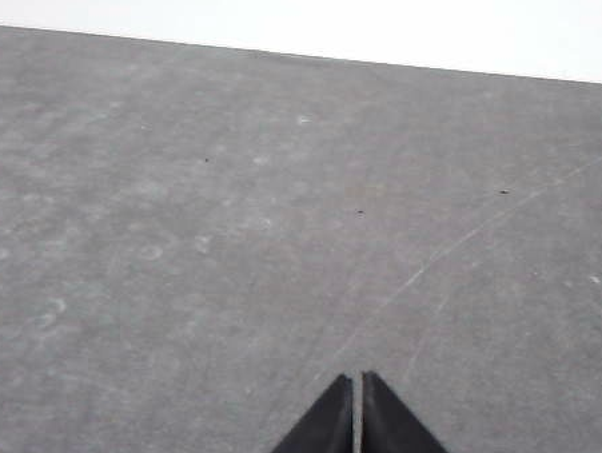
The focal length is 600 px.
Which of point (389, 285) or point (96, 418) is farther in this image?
point (389, 285)

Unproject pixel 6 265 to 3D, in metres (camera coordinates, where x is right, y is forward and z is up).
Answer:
(-0.162, 0.352, -0.022)

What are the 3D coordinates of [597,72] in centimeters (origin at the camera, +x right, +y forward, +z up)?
(32.9, 65.4, 17.1)

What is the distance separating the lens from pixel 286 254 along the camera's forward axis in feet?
1.20

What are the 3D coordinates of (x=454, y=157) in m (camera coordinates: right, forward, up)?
(0.126, 0.488, 0.057)

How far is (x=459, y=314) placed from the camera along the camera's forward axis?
1.047 feet

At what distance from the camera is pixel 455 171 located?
1.524 feet

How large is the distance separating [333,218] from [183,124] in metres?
0.19

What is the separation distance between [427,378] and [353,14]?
50.0cm

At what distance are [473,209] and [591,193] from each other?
10.1 cm

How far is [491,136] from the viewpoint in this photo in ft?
1.72

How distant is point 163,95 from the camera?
1.917 ft

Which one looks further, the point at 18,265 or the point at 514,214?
the point at 514,214

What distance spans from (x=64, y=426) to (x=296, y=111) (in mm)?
370

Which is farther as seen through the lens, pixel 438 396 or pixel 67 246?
pixel 67 246

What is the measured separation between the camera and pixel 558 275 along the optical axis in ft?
1.15

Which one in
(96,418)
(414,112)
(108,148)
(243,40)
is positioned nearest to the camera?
(96,418)

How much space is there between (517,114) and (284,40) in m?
0.28

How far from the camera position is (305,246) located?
0.37 metres

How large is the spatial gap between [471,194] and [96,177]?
26.9 centimetres

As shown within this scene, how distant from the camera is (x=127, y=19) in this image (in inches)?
28.62

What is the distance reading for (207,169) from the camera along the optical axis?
0.46m

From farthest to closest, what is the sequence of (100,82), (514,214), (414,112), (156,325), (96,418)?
1. (100,82)
2. (414,112)
3. (514,214)
4. (156,325)
5. (96,418)
